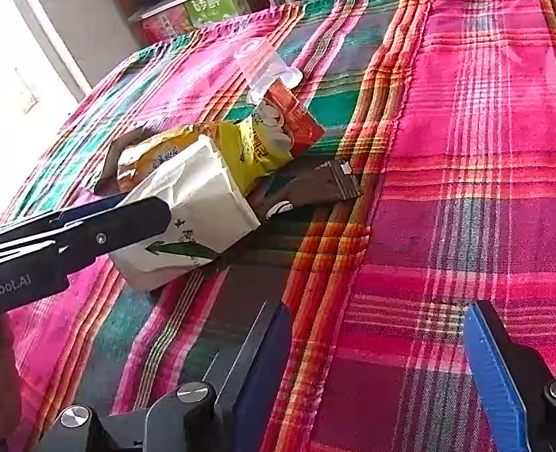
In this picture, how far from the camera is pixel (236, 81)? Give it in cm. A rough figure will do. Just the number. 36
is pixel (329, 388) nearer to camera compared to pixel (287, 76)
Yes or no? yes
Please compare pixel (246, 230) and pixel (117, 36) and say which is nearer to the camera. pixel (246, 230)
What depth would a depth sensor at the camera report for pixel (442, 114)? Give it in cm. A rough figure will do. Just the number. 21
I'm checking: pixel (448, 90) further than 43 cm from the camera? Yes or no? no
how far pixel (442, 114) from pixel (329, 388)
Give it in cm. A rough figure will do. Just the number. 16
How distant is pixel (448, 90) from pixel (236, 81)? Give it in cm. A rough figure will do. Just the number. 20
